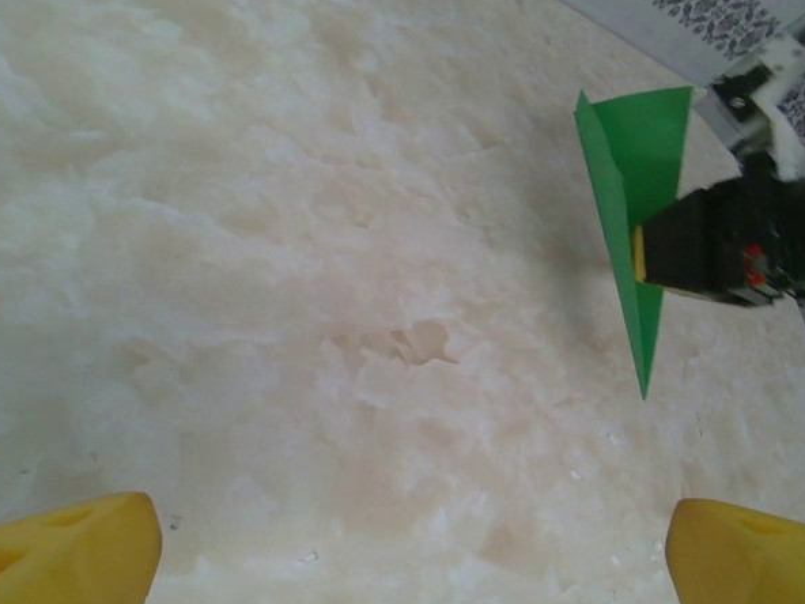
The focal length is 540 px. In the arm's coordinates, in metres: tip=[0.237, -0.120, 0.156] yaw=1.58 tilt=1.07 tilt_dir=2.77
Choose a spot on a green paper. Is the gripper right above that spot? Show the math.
Green paper: pixel (632, 133)
Where the gripper would land: (195, 568)
Gap right in the picture ~ 0.194 m
Gap up in the picture ~ 0.257 m
Picture right, in the arm's axes = (cos(yaw), sin(yaw)) = (cos(1.58), sin(1.58)) = (-0.009, 1.000)
Picture up, in the arm's axes = (-sin(yaw), cos(yaw)) = (-1.000, -0.009)
Move = gap right * picture right + gap up * picture up = 0.194 * (-0.009, 1.000) + 0.257 * (-1.000, -0.009) = (-0.259, 0.192) m
Target = tip + move = (0.237, -0.120) + (-0.259, 0.192) = (-0.022, 0.072) m
Distance to move = sqrt((-0.259)**2 + 0.192**2) = 0.322 m
Lined up (within 0.02 m)? 0.322 >= 0.02, so no
